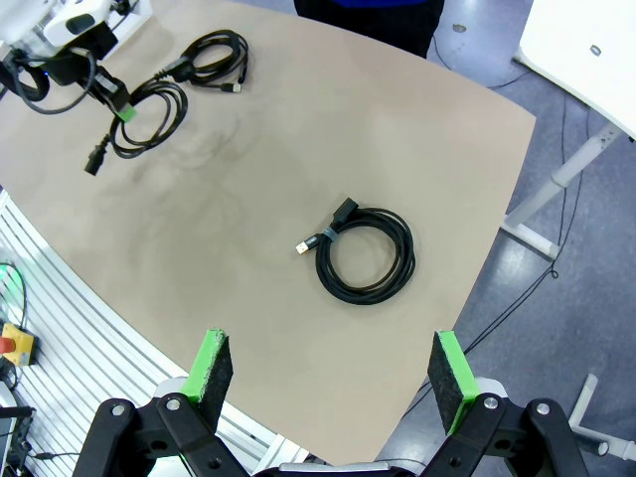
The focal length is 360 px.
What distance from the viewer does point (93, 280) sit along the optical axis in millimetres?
481

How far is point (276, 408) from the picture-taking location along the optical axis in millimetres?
414

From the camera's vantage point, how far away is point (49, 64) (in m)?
0.281

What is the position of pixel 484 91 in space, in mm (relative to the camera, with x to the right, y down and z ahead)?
(269, -253, 508)

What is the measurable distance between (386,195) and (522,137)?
0.815ft

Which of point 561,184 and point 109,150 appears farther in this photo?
point 561,184

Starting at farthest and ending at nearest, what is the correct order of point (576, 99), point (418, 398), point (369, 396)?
point (576, 99), point (418, 398), point (369, 396)

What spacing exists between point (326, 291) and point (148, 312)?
0.825 feet

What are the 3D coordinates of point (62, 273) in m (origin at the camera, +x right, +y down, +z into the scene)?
(-0.565, 0.059, 0.646)

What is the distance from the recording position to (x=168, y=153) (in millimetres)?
526

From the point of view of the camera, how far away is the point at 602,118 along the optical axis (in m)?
1.430

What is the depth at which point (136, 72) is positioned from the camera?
590mm

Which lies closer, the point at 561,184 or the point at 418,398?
the point at 561,184

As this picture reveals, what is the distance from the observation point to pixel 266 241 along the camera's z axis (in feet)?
1.549

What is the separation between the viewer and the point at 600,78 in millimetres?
520

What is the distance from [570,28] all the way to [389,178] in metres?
0.629

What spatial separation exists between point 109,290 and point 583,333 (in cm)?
160.7

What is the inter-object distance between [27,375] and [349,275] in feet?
2.547

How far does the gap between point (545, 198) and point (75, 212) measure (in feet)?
4.122

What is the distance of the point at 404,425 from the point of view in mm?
1202

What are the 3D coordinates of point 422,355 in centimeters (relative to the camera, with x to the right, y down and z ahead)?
(12.6, 13.3, 41.6)

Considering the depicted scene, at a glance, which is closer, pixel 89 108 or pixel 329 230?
pixel 329 230

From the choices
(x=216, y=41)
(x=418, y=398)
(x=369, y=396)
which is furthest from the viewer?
(x=418, y=398)
